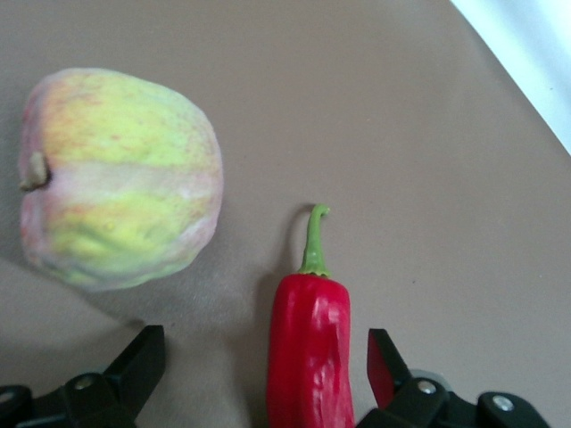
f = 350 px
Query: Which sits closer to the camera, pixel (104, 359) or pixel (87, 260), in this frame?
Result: Pixel (87, 260).
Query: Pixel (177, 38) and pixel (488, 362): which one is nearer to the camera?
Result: Pixel (177, 38).
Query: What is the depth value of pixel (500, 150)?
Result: 13.2 inches.
